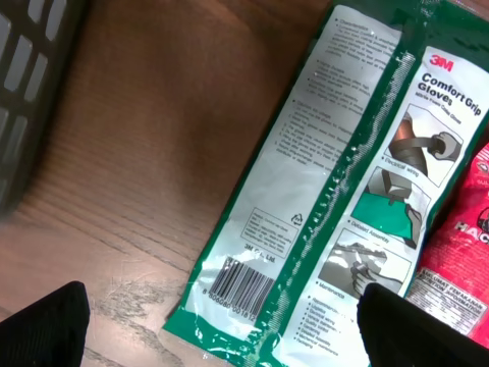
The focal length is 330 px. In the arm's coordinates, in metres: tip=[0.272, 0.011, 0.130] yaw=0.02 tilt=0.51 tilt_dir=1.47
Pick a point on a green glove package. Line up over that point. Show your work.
Green glove package: pixel (408, 70)
Spot straight below the gripper: (204, 244)
Offset right in the image ≈ 0.135 m
Offset up in the image ≈ 0.119 m
Image right, in the arm's axes = (cos(yaw), sin(yaw)) = (cos(0.02), sin(0.02)) = (1.000, 0.020)
Image up, in the arm's axes = (-sin(yaw), cos(yaw)) = (-0.020, 1.000)
Move = offset right × image right + offset up × image up = 0.135 × (1.000, 0.020) + 0.119 × (-0.020, 1.000) = (0.133, 0.122) m
Goal = tip + move = (0.272, 0.011) + (0.133, 0.122) = (0.405, 0.133) m
Length of the move = √(0.133² + 0.122²) = 0.180 m
Lined up before moving (within 0.02 m)? 0.180 ≥ 0.02, so no
